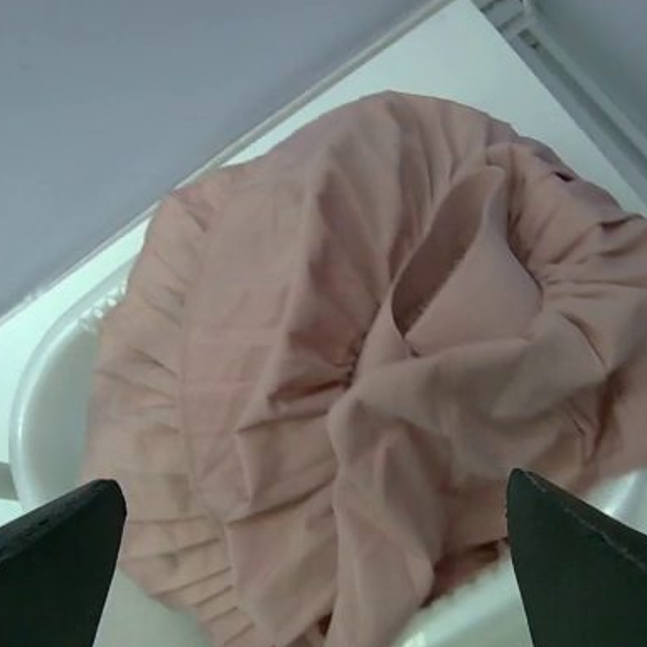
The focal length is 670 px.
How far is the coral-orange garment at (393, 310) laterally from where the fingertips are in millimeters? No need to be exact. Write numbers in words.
right thirty-two millimetres
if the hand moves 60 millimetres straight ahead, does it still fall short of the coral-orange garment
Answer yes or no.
yes
